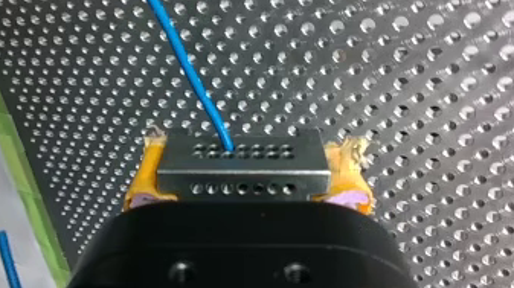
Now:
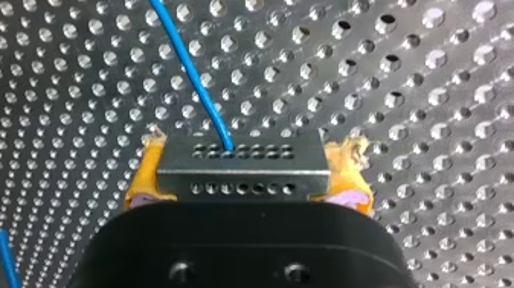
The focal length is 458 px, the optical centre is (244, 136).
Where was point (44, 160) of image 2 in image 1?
hidden
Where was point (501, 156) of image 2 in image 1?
[501, 281]
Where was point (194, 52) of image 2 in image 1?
hidden
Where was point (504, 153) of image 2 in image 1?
[503, 279]
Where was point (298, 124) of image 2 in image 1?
hidden
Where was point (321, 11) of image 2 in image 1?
[391, 172]
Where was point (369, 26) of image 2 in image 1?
[423, 188]
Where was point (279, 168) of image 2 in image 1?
moved
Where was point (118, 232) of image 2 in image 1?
on the gripper
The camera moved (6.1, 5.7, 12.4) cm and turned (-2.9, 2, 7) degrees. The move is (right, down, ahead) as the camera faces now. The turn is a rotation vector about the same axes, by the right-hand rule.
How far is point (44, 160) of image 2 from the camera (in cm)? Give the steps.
Match in image 1: hidden, so can't triangulate
Estimated depth ~ 36.2 cm
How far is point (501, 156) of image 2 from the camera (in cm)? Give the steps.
Match in image 1: (501, 281)
Lens distortion: small
Without the rotation = (501, 281) rotated by (2.9, -2, -7) degrees = (491, 223)
Shift in y = 223 - 156 = 67 px
Pixels from centre = 223 - 136 = 87 px
Depth = (focal length * move down - pixels from centre * move ahead) / shift = (458 * 5.7 - 87 * 12.4) / 67 = (2610.6 - 1078.8) / 67 = 1531.8 / 67 = 22.9 cm
